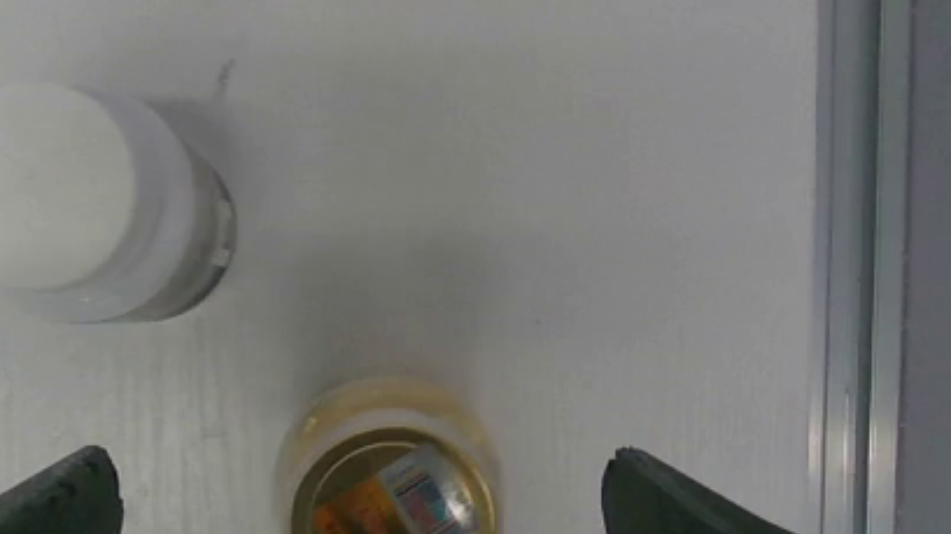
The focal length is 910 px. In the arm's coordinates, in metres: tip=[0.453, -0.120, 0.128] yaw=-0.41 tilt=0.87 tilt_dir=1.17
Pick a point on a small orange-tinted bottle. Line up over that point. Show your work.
Small orange-tinted bottle: pixel (392, 509)
Spot straight below the gripper: (363, 459)
Offset right in the picture ≈ 0.006 m
Offset up in the picture ≈ -0.008 m
Picture right, in the arm's axes = (cos(yaw), sin(yaw)) = (cos(-0.41), sin(-0.41)) = (0.917, -0.399)
Picture up, in the arm's axes = (-sin(yaw), cos(yaw)) = (0.399, 0.917)
Move = offset right * picture right + offset up * picture up = 0.006 * (0.917, -0.399) + (-0.008) * (0.399, 0.917) = (0.002, -0.010) m
New position = tip + move = (0.453, -0.120) + (0.002, -0.010) = (0.455, -0.130) m
Distance to move = sqrt(0.002^2 + (-0.010)^2) = 0.010 m
Lined up to begin with (within 0.02 m)? 0.010 < 0.02, so yes
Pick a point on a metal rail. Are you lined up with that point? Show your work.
Metal rail: pixel (858, 166)
Spot straight below the gripper: (363, 459)
Offset right in the picture ≈ 0.141 m
Offset up in the picture ≈ 0.072 m
Picture right, in the arm's axes = (cos(yaw), sin(yaw)) = (cos(-0.41), sin(-0.41)) = (0.917, -0.399)
Picture up, in the arm's axes = (-sin(yaw), cos(yaw)) = (0.399, 0.917)
Move = offset right * picture right + offset up * picture up = 0.141 * (0.917, -0.399) + 0.072 * (0.399, 0.917) = (0.158, 0.010) m
New position = tip + move = (0.453, -0.120) + (0.158, 0.010) = (0.611, -0.110) m
Distance to move = sqrt(0.158^2 + 0.010^2) = 0.158 m
Lined up (within 0.02 m)? 0.158 >= 0.02, so no
